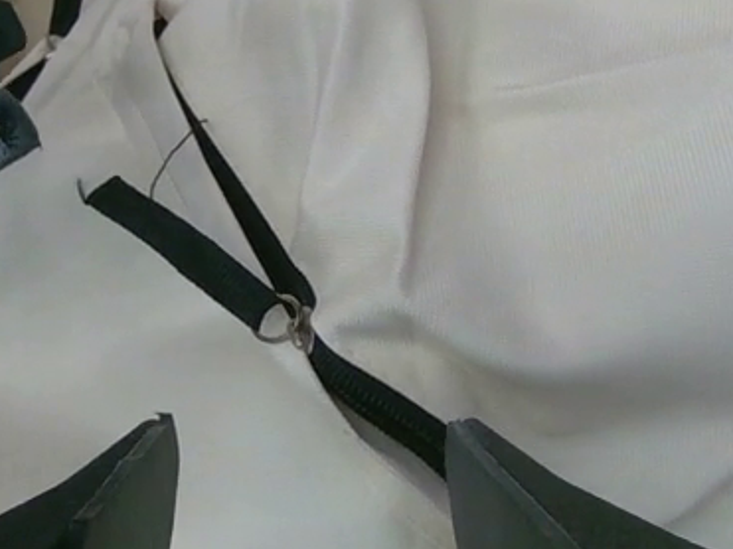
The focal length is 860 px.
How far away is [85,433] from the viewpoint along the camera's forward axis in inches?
11.74

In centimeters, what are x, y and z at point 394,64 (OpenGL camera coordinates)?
(0.7, 5.2, -21.1)

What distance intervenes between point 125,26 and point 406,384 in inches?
6.43

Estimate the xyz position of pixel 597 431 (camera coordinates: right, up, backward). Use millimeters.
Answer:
(54, -37, -207)

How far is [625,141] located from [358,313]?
7.5 centimetres

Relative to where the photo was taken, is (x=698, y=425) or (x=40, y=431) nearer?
(x=698, y=425)

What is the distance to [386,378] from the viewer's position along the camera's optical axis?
21.4 centimetres

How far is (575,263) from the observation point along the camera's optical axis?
0.200 meters

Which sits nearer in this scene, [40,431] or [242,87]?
[242,87]

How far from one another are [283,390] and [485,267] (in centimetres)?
8.4

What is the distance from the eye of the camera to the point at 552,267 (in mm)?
202

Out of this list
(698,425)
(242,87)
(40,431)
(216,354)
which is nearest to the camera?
(698,425)

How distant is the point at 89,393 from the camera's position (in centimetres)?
29.8

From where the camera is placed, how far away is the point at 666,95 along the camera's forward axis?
19.8 cm

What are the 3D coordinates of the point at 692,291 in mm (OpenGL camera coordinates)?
(72, -3, -193)

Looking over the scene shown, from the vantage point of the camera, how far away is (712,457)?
0.204 metres

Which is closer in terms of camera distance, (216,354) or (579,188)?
(579,188)

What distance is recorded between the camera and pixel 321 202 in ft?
0.694

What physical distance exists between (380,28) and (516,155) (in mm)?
46

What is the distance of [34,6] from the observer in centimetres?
40.7

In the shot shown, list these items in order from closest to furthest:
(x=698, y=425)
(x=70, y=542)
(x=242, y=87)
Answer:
1. (x=70, y=542)
2. (x=698, y=425)
3. (x=242, y=87)

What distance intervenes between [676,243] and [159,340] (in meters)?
0.166

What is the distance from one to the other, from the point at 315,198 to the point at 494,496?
121mm
